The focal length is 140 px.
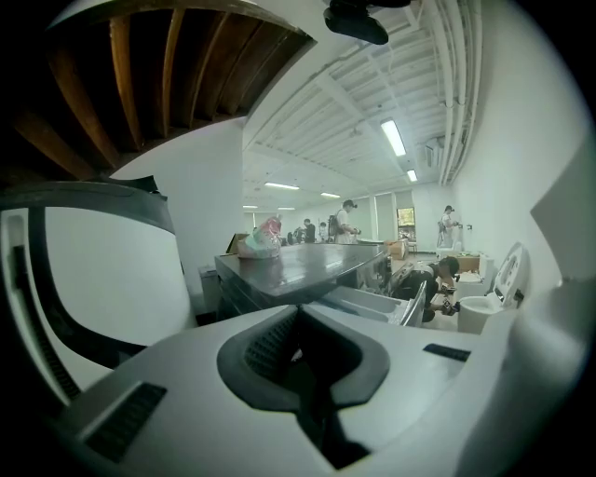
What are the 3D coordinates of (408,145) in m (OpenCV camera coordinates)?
(2.084, -1.696, 1.968)

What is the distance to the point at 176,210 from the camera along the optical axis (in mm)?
1182

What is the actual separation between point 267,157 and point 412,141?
273.7 cm

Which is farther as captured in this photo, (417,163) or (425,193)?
(425,193)

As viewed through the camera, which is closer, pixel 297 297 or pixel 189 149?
pixel 297 297

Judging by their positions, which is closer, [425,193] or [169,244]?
[169,244]

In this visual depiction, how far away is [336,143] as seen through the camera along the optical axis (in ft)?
7.420

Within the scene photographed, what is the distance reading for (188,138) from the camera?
1.112 m

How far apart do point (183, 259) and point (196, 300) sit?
50.0 cm

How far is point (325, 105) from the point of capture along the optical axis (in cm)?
142.5

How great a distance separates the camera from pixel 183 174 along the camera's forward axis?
117.6 centimetres

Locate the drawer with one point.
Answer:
[372,303]

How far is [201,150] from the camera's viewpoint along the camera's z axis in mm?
1246

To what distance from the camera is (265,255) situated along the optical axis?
498mm

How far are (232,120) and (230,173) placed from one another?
2.358 ft

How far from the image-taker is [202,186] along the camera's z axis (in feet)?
4.378

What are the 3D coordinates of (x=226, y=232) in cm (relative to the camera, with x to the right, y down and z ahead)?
(-84.4, -4.2, 158.4)

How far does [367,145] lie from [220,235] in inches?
112.84
